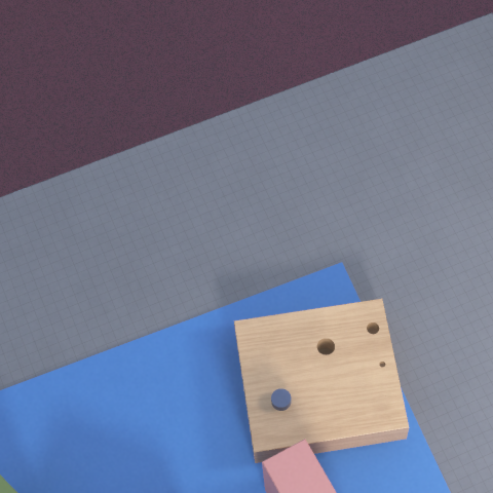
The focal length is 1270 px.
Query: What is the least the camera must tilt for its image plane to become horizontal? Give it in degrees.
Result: 26 degrees
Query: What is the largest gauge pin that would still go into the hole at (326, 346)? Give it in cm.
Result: 1.7 centimetres
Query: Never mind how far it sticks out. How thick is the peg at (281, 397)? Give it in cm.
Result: 1.8 centimetres
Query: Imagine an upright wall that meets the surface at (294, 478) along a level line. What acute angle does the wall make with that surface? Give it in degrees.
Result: 90 degrees
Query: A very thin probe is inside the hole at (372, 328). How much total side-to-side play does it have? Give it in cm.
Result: 1.2 centimetres
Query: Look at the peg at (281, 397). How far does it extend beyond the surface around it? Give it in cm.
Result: 0.9 centimetres
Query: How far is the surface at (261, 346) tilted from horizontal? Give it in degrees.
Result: 0 degrees
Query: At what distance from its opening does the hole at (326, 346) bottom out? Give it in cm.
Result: 2.4 centimetres
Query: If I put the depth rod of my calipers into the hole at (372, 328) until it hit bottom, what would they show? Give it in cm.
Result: 1.4 centimetres
